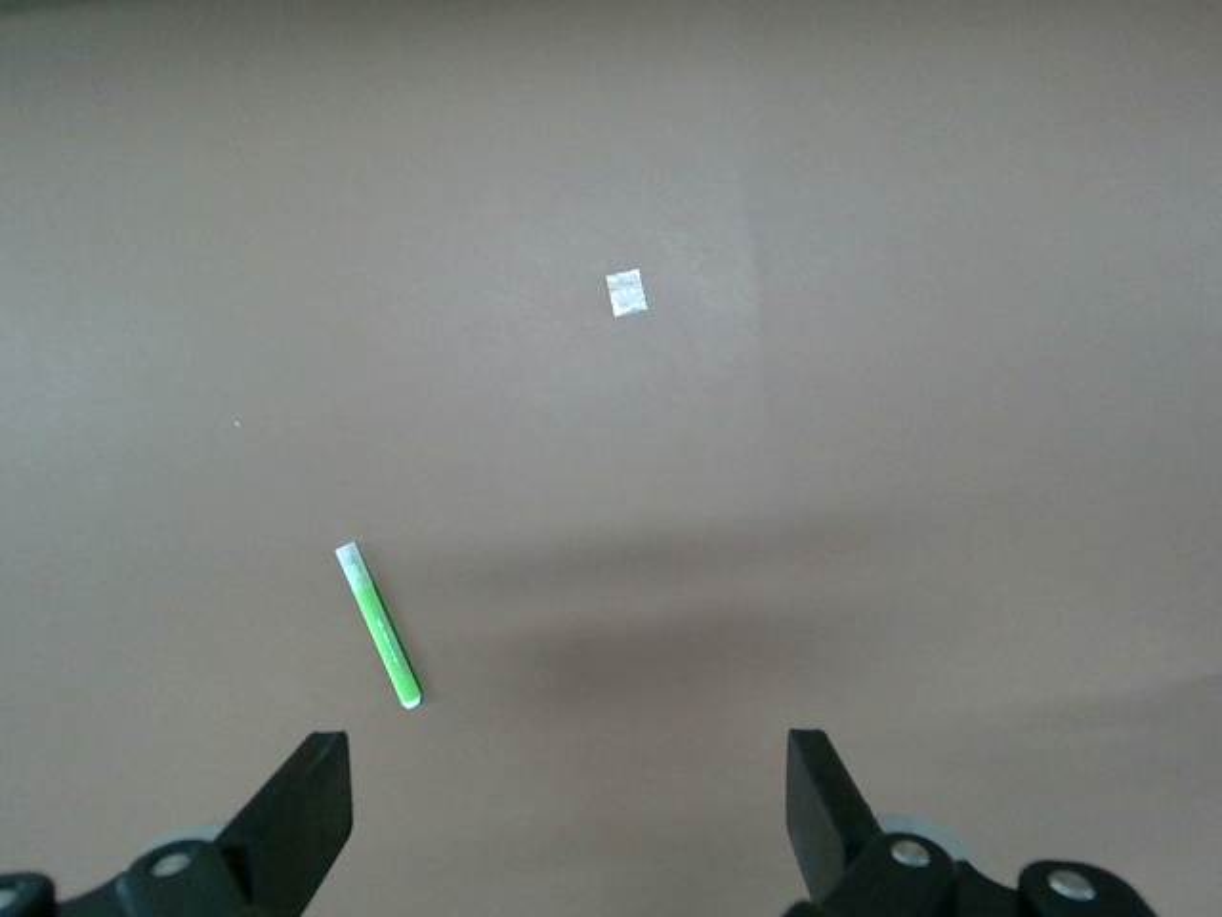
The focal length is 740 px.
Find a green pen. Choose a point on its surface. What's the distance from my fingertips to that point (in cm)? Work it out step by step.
Where the fingertips would meet: at (570, 746), depth ≈ 16.4 cm
Green pen: at (354, 568), depth ≈ 54.8 cm
Ahead = object depth - fingertip depth = 54.8 - 16.4 = 38.4 cm
Right of the fingertips ≈ -18.5 cm
Down from the fingertips ≈ 1.3 cm
Distance = sqrt(ahead^2 + right^2 + down^2) = sqrt(38.4^2 + (-18.5)^2 + 1.3^2) = 42.6 cm
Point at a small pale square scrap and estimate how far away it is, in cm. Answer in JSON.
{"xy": [625, 287], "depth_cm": 52.3}
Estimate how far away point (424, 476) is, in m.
0.544
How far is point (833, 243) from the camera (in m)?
0.513
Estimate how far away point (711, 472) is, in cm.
53.4
